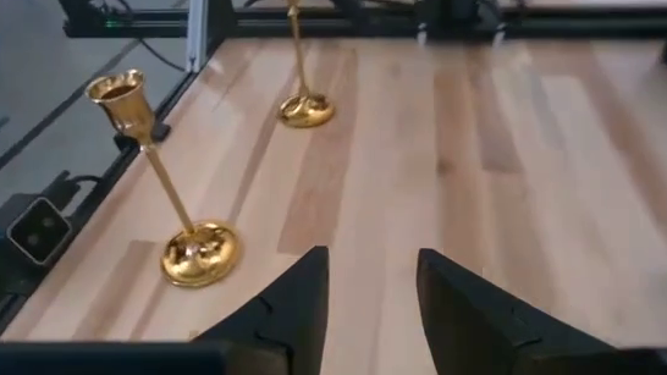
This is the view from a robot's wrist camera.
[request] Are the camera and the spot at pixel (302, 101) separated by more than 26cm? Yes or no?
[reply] yes
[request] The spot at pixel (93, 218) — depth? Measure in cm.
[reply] Roughly 36.2cm.
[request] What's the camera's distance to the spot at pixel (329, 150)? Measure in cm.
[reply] Depth: 40.9cm.
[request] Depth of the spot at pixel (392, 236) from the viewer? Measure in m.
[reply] Estimated at 0.325m.
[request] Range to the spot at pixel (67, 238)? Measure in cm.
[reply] It's roughly 33.8cm from the lens.
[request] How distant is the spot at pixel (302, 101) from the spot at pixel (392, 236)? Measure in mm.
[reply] I'd say 207mm.
